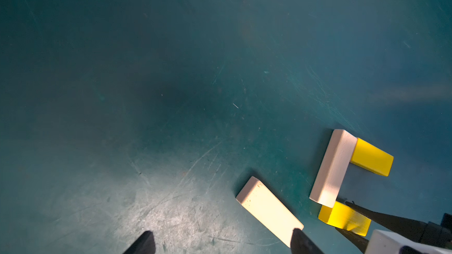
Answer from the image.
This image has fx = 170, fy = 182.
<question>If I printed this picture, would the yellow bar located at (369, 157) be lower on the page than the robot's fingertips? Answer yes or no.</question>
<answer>no</answer>
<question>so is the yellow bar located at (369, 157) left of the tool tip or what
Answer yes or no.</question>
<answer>no</answer>
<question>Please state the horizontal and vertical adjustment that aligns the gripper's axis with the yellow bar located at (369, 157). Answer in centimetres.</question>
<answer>right by 19.1 cm / down by 5.3 cm</answer>
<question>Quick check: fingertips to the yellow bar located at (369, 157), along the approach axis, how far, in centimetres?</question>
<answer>12.2 cm</answer>
